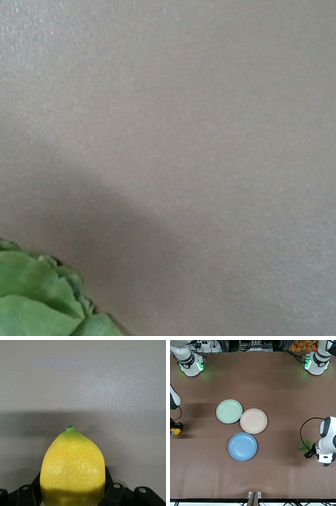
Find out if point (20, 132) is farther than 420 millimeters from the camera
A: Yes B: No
B
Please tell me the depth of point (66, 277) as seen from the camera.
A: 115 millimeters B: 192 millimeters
B
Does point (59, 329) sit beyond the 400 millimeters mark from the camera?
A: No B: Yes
A
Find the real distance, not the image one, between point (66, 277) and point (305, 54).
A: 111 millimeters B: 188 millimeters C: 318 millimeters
A
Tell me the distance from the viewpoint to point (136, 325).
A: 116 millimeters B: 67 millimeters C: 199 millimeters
C
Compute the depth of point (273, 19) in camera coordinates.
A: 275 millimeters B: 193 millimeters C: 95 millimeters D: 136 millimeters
B
